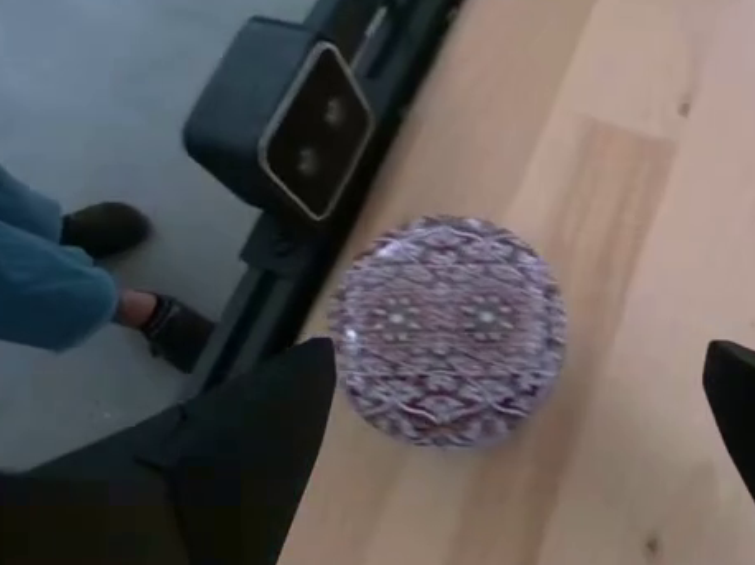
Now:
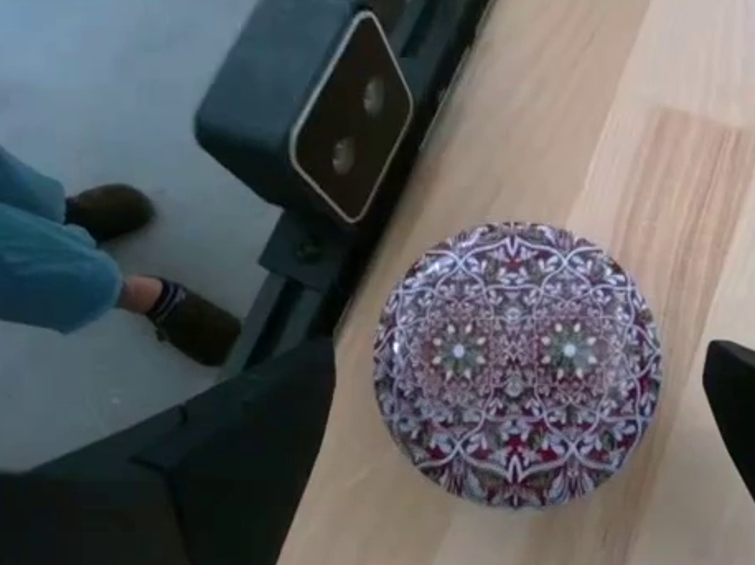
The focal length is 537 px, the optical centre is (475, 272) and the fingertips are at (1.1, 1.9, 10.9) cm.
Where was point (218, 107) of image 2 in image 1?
[201, 123]
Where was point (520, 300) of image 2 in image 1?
[448, 277]
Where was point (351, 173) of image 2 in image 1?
[316, 177]
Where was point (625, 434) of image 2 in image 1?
[532, 385]
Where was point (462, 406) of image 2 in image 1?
[398, 363]
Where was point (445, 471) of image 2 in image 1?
[384, 417]
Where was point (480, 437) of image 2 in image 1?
[412, 388]
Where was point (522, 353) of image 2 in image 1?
[449, 319]
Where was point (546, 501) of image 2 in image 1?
[467, 441]
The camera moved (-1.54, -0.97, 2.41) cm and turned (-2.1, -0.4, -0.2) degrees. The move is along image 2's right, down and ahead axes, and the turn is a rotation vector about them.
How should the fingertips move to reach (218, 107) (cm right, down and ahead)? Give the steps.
Same point in image 1: (201, 123)
Lens distortion: small
With the camera's turn undone = (201, 123) rotated by (2.1, 0.4, 0.2) degrees = (203, 101)
Shift in x = 203 - 218 = -15 px
Pixels from centre = 203 - 475 = -272 px
Depth = (focal length * move right - pixels from centre * move ahead) / shift = (537 * (-1.54) - (-272) * 2.41) / (-15) = (-826.98 - (-655.52)) / (-15) = -171.46 / (-15) = 11.4 cm
Right of the camera = (x - centre x) * depth / focal length = (218 - 475) * 11.4 / 537 = -5.5 cm
Down from the camera = (y - centre y) * depth / focal length = (107 - 272) * 11.4 / 537 = -3.5 cm
From the fingertips = (right, down, depth) - fingertips = (-5.5, -3.5, 11.4) - (1.1, 1.9, 10.9) = (-6.6, -5.4, 0.5) cm
If I closed now, would that point be between the fingertips? no
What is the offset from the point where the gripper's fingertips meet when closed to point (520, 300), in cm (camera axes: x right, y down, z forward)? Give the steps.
Same point in image 1: (448, 277)
Lens distortion: small
With the camera's turn undone = (448, 277) rotated by (2.1, 0.4, 0.2) degrees = (452, 257)
Shift in x = 452 - 520 = -68 px
Pixels from centre = 452 - 475 = -23 px
Depth = (focal length * move right - pixels from centre * move ahead) / shift = (537 * (-1.54) - (-23) * 2.41) / (-68) = (-826.98 - (-55.43)) / (-68) = -771.55 / (-68) = 11.3 cm
Right of the camera = (x - centre x) * depth / focal length = (520 - 475) * 11.3 / 537 = 0.9 cm
Down from the camera = (y - centre y) * depth / focal length = (300 - 272) * 11.3 / 537 = 0.6 cm
From the fingertips = (right, down, depth) - fingertips = (0.9, 0.6, 11.3) - (1.1, 1.9, 10.9) = (-0.2, -1.3, 0.4) cm
If I closed now, would that point be between the fingertips? maybe
